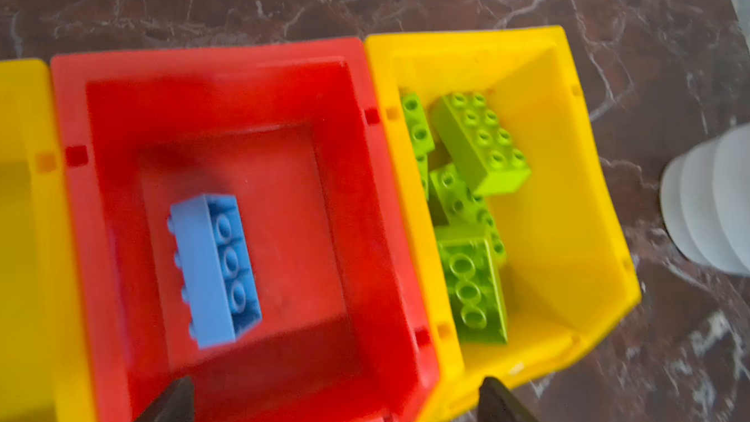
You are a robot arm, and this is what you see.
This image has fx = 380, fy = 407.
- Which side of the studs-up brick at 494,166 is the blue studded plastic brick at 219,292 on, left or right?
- Left.
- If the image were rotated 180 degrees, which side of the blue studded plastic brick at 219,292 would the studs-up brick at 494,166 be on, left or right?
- Left.
